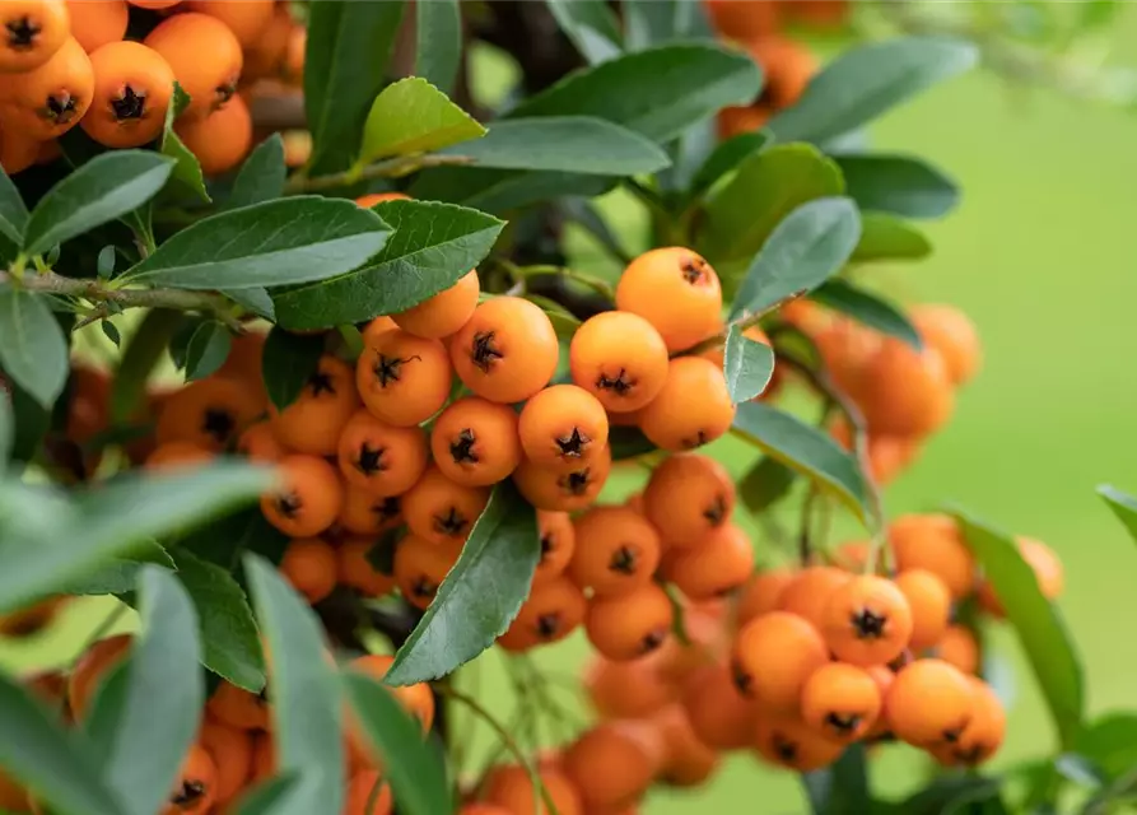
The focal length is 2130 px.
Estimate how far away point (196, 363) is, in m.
0.171
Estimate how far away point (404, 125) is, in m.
0.175
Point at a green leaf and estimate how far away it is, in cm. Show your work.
Location: (266, 245)
Opposite edges: (126, 273), (386, 224)
Size in pixels = √((386 − 126)² + (273 − 224)²) = 265 px
Actual size ≈ 2.0 cm
Distance from the camera = focal length × actual size / size in pixels = 2130 × 2.0 / 265 = 16.1 cm
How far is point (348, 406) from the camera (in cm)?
17.8
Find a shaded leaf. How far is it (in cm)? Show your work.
Location: (475, 591)
Opposite edges: (411, 683), (529, 507)
Size in pixels = √((529 − 411)² + (683 − 507)²) = 212 px
Actual size ≈ 1.7 cm
Distance from the camera = focal length × actual size / size in pixels = 2130 × 1.7 / 212 = 17.1 cm
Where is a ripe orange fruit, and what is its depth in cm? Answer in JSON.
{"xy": [506, 350], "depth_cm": 16.7}
